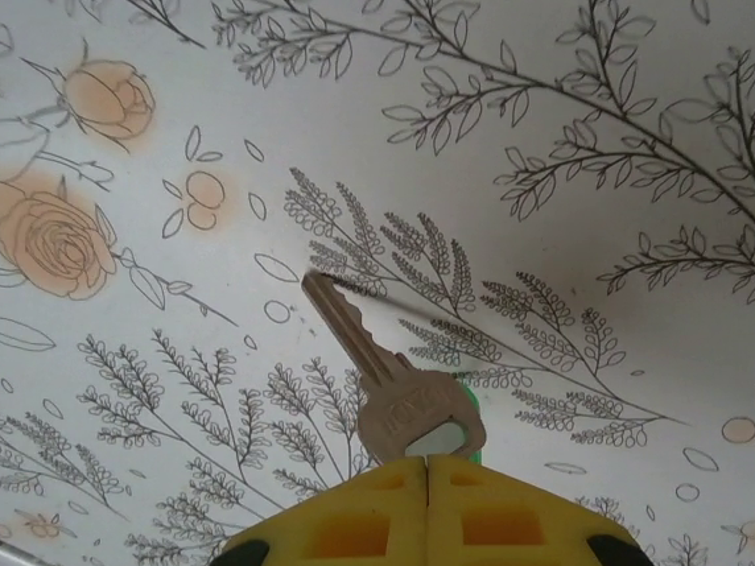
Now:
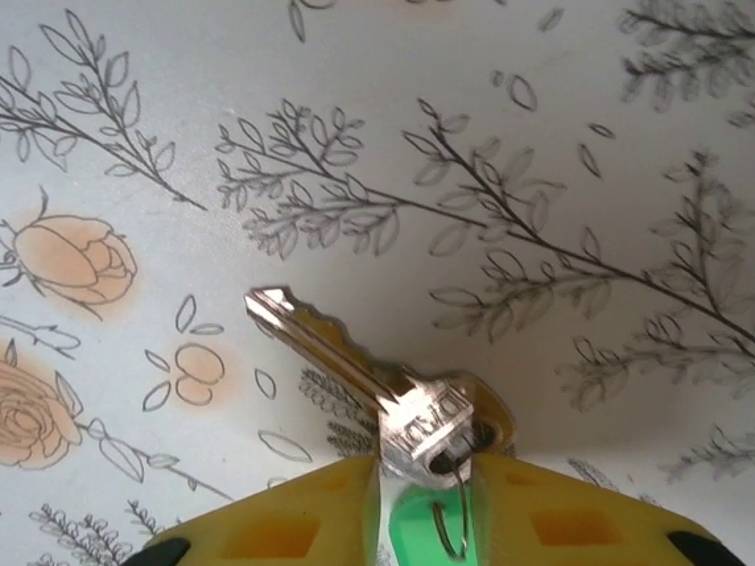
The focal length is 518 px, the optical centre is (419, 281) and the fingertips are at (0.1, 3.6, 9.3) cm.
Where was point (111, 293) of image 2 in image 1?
[136, 128]
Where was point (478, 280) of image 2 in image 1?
[420, 96]
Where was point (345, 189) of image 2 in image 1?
[308, 21]
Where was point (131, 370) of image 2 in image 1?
[152, 199]
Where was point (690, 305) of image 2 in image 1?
[599, 109]
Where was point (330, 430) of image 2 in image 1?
[312, 249]
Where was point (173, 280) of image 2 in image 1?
[182, 112]
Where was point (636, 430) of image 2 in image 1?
[571, 238]
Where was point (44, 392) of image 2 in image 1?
[86, 224]
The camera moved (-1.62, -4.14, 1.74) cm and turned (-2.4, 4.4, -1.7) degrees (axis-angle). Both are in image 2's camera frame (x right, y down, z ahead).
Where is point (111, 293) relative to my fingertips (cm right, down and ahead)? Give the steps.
Match in image 1: (136, 128)
Lens distortion: small
Without the rotation = (136, 128) rotated by (2.4, -4.4, 1.7) degrees = (83, 87)
Parallax in y = 87 - 293 = -206 px
Pixels from centre = 87 - 281 = -194 px
Depth = (focal length × move down - pixels from centre × move ahead) / parallax = (518 × (-4.14) - (-194) × 1.74) / (-206) = (-2144.52 - (-337.56)) / (-206) = -1806.96 / (-206) = 8.8 cm
Right of the camera = (x - centre x) × depth / focal length = (111 - 419) × 8.8 / 518 = -5.2 cm
Down from the camera = (y - centre y) × depth / focal length = (293 - 281) × 8.8 / 518 = 0.2 cm
From the fingertips = (right, down, depth) - fingertips = (-5.2, 0.2, 8.8) - (0.1, 3.6, 9.3) = (-5.3, -3.4, -0.5) cm
Between the fingers? no
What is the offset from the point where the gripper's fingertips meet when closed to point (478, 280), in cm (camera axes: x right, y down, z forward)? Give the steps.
Match in image 1: (420, 96)
Lens distortion: small
Without the rotation = (420, 96) rotated by (2.4, -4.4, 1.7) degrees = (386, 70)
Parallax in y = 70 - 280 = -210 px
Pixels from centre = 70 - 281 = -211 px
Depth = (focal length × move down - pixels from centre × move ahead) / parallax = (518 × (-4.14) - (-211) × 1.74) / (-210) = (-2144.52 - (-367.14)) / (-210) = -1777.38 / (-210) = 8.5 cm
Right of the camera = (x - centre x) × depth / focal length = (478 - 419) × 8.5 / 518 = 1.0 cm
Down from the camera = (y - centre y) × depth / focal length = (280 - 281) × 8.5 / 518 = 0.0 cm
From the fingertips = (right, down, depth) - fingertips = (1.0, 0.0, 8.5) - (0.1, 3.6, 9.3) = (0.9, -3.6, -0.8) cm
Between the fingers? no
